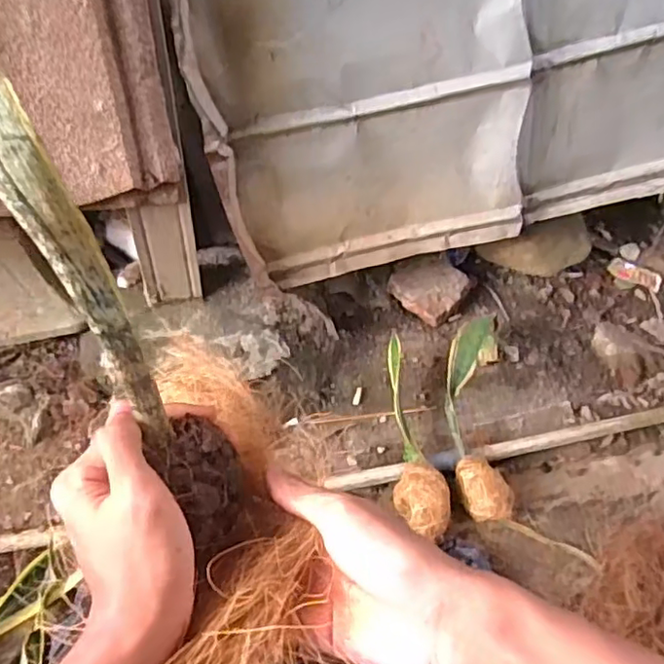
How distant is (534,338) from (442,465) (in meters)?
0.325

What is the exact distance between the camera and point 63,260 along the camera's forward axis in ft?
0.851

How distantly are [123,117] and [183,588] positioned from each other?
50.1cm

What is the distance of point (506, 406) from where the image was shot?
0.956 m

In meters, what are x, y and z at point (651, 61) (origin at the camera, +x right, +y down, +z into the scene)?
(0.456, -0.385, 0.878)

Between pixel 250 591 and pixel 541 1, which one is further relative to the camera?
pixel 541 1

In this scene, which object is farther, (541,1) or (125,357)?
(541,1)

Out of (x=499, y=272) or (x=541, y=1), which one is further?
(x=499, y=272)

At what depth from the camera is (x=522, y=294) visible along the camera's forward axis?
1.129m

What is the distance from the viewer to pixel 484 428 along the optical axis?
2.996ft

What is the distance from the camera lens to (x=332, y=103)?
76.7 cm

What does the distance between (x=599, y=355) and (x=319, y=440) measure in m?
0.522

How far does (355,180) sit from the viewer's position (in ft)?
2.776

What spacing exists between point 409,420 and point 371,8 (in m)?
0.551

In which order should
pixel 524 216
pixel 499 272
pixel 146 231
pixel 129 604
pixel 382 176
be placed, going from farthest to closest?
pixel 499 272
pixel 524 216
pixel 382 176
pixel 146 231
pixel 129 604

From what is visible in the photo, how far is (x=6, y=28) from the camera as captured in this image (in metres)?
0.543

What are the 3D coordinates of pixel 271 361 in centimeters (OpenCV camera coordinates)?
(-8.7, 4.2, 87.9)

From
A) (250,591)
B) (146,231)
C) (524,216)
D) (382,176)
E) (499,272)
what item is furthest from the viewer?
(499,272)

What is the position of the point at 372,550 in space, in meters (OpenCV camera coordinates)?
(0.018, 0.100, 0.280)

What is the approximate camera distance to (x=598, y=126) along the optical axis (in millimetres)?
918

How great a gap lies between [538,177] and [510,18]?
0.828ft

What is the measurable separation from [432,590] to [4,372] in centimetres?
78.1

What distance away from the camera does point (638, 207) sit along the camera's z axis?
1.257 meters
